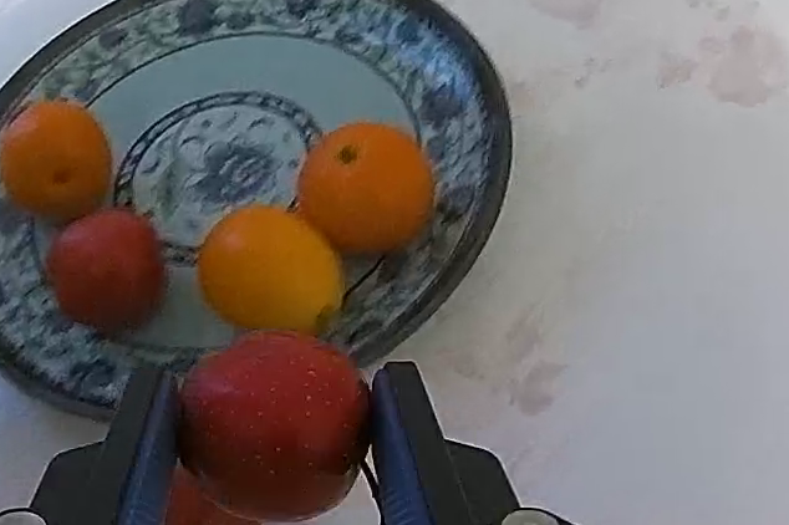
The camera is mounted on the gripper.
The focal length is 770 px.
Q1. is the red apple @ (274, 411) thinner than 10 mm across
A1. No.

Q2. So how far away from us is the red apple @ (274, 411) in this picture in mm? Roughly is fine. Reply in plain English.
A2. About 106 mm.

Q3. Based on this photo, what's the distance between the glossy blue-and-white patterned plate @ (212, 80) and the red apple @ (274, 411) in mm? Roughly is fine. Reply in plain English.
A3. Straight line: 172 mm.

